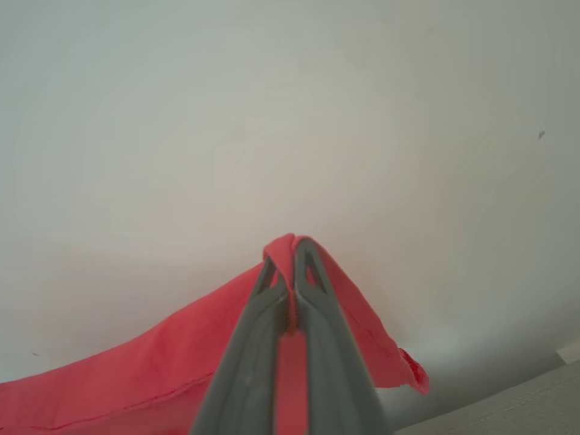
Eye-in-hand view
If I drew a straight line from point x=55, y=318 to point x=267, y=205, how long would it be, in centimetres? Answer in a sentence.
The 3D distance between point x=55, y=318 and point x=267, y=205 comes to 29.8 centimeters.
Depth estimate for point x=267, y=205, please. Report lengths in centimetres. Answer in a sentence.
The depth of point x=267, y=205 is 27.7 centimeters.
Of point x=59, y=143 and point x=307, y=43, which lies nearer to the camera? Answer in a sentence.
When point x=59, y=143 and point x=307, y=43 are compared by distance to the camera, the closer is point x=307, y=43.
